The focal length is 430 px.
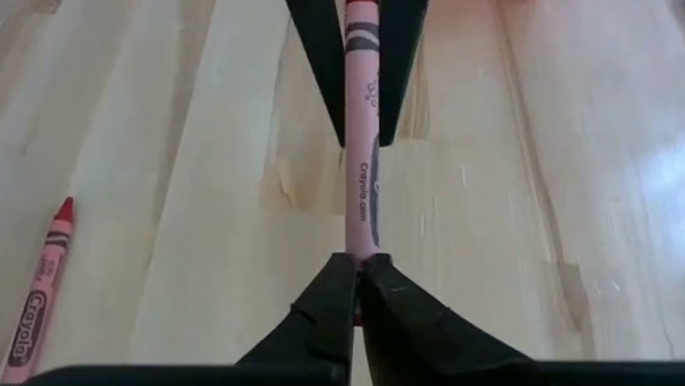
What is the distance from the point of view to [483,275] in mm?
197

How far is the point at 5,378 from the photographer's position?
14.6 cm

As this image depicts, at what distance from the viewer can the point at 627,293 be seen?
0.201 metres

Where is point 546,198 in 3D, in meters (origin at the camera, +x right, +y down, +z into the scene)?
(0.104, 0.003, 0.222)

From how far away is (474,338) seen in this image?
0.066m

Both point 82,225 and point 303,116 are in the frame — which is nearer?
point 82,225

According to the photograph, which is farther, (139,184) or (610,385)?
(139,184)

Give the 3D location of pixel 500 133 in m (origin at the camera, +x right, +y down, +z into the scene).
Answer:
(0.086, -0.033, 0.239)

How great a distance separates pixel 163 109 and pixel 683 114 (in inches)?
11.78

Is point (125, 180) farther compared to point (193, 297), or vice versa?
point (125, 180)

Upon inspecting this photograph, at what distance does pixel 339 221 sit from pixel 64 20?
0.654 feet

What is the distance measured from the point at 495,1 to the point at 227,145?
0.208 meters

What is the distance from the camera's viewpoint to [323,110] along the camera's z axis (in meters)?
0.231

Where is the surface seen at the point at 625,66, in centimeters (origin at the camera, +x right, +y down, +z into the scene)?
(17.8, -8.0, 27.8)

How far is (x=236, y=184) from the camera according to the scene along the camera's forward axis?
20.3 centimetres

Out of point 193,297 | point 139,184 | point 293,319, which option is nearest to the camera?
point 293,319

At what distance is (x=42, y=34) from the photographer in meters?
0.234

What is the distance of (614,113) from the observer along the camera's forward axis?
25.6cm

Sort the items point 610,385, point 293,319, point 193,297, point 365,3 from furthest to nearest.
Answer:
point 193,297 → point 365,3 → point 293,319 → point 610,385

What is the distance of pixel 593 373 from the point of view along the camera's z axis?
36 mm

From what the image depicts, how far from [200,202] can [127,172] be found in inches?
1.53

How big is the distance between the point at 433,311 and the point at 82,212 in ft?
0.572
